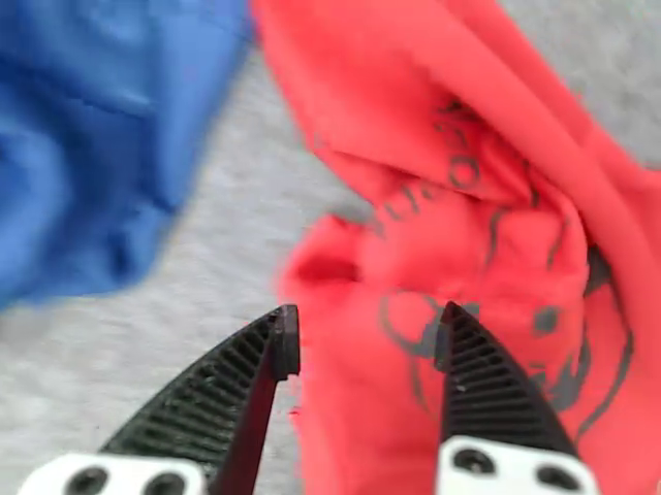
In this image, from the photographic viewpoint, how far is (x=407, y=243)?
172 mm

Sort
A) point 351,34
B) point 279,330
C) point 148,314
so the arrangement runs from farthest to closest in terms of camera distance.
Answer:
point 148,314
point 351,34
point 279,330

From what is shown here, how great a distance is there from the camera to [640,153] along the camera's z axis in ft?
0.627

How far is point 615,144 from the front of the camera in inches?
7.14

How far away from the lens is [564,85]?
0.180 m

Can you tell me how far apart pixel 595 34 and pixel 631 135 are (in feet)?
0.142

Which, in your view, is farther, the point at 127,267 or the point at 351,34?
the point at 127,267

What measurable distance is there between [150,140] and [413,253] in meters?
0.111

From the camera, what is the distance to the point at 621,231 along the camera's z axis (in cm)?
17.2

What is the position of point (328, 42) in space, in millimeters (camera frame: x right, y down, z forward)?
(3, -70, 164)

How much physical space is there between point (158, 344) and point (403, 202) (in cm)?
13.0

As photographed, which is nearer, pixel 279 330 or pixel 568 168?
pixel 279 330

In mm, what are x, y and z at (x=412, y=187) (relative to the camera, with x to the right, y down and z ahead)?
(35, -21, 177)

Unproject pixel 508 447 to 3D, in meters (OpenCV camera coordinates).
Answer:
(0.031, 0.034, 0.078)

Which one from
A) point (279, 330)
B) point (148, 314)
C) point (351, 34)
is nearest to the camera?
point (279, 330)

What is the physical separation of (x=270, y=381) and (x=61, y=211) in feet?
0.400

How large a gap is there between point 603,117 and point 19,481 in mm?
326

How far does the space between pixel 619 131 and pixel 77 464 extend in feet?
0.693

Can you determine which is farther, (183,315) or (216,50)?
(183,315)

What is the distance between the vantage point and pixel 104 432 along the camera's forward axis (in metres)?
0.233

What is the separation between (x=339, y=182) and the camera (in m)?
0.193

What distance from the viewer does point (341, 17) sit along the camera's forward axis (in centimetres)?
16.2

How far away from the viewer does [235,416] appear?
9.0 centimetres
